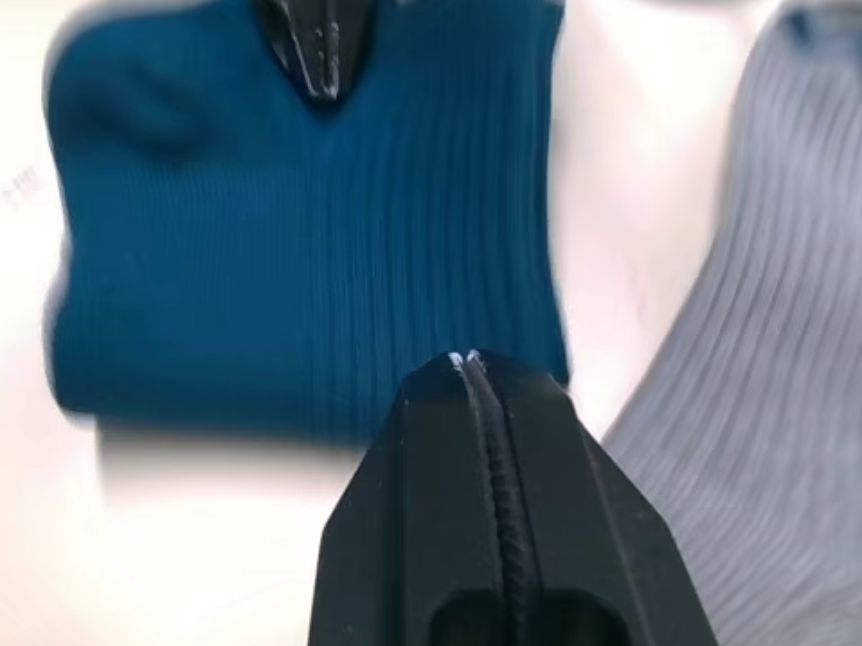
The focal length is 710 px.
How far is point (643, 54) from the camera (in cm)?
17.8
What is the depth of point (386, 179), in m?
0.13
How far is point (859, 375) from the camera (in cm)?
12.2
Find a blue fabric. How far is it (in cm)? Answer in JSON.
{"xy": [279, 252], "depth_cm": 12.5}
